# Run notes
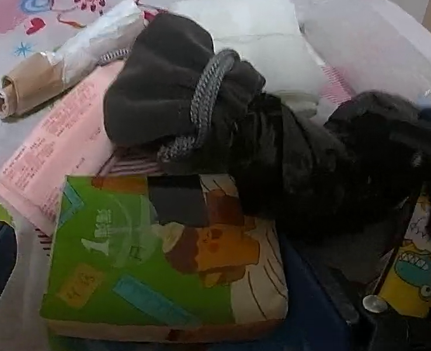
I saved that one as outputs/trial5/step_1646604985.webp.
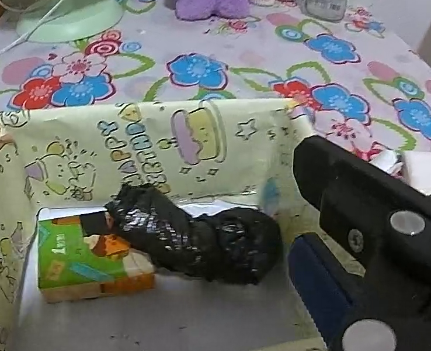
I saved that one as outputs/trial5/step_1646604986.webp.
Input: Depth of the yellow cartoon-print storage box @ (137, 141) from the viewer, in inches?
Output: roughly 8.7 in
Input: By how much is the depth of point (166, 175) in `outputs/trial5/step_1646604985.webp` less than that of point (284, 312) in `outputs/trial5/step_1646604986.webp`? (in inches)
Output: 4.1 in
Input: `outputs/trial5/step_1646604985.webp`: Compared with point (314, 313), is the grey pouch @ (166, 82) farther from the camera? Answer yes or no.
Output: yes
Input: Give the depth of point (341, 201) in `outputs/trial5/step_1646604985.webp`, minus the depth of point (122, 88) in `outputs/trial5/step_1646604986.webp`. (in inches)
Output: -10.8 in
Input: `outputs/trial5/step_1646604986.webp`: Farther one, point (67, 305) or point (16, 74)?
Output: point (16, 74)
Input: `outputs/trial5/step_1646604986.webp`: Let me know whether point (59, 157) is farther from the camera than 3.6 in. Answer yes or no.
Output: yes
